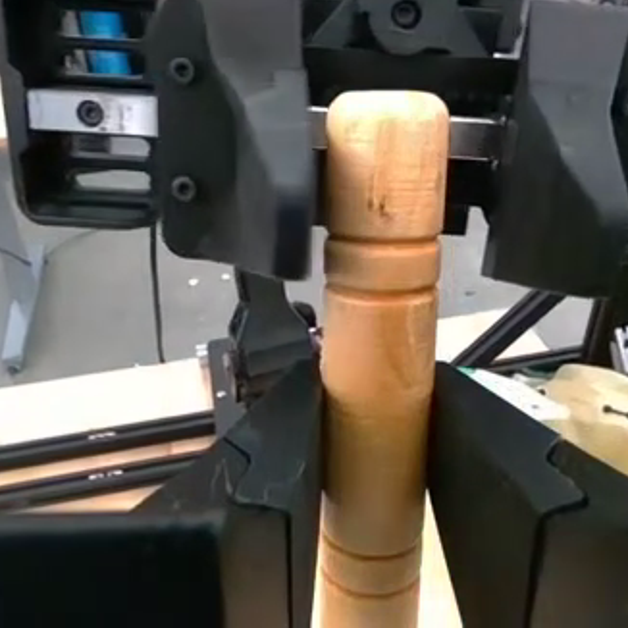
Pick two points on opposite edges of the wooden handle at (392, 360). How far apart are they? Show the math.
True span ~ 1.6 cm
Endpoints: (322, 359), (432, 361)
Span in the image = sqrt((432 - 322)**2 + (361 - 359)**2) = 110 px
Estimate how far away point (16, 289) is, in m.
2.236
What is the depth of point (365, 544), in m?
0.094
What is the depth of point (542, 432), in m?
0.076
